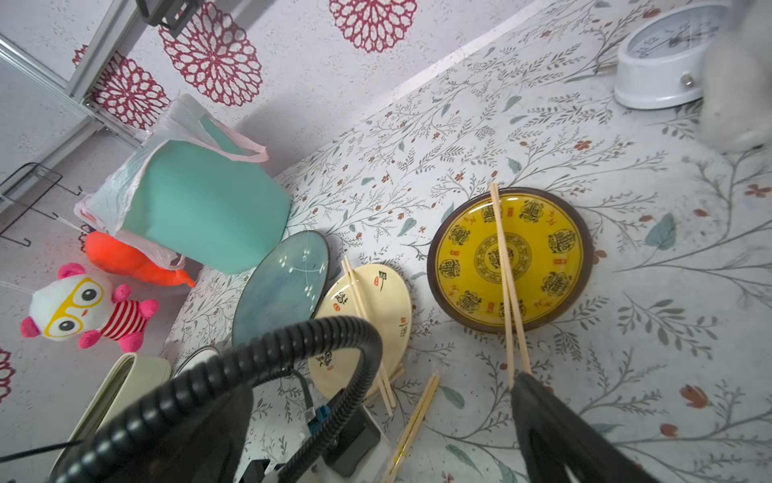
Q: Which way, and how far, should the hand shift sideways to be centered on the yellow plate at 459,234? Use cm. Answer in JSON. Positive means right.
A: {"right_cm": 8.8}
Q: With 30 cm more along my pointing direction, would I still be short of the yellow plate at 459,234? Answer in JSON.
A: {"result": false}
